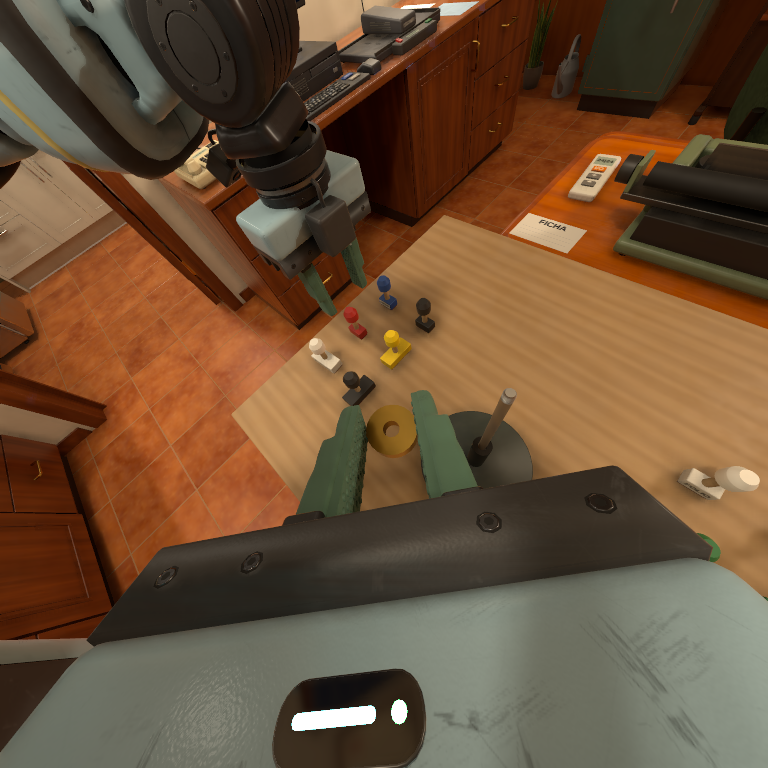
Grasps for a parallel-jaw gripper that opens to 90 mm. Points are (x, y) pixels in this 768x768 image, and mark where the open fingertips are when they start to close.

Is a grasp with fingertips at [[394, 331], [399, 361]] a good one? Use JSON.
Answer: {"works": true}

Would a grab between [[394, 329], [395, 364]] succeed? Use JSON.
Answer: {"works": true}

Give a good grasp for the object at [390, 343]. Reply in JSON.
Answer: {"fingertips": [[381, 350], [407, 342]]}

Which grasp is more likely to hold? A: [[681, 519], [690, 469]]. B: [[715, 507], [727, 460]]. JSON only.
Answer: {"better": "B", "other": "slips"}

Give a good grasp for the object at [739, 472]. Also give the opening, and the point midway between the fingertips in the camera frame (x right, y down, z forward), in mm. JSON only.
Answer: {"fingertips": [[703, 460], [732, 505]], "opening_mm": 44, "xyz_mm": [343, 101, 281]}

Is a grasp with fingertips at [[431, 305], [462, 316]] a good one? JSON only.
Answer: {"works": false, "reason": "slips"}

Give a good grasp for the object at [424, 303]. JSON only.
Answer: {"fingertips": [[411, 317], [437, 314]]}

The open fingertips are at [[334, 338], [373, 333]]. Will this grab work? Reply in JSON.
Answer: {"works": false, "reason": "misses"}

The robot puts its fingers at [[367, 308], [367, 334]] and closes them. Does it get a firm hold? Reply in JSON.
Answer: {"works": false, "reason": "slips"}

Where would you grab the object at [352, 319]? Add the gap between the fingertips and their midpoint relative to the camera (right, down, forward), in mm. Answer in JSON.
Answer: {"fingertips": [[337, 326], [371, 321]], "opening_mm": 59, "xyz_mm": [-50, -103, 467]}

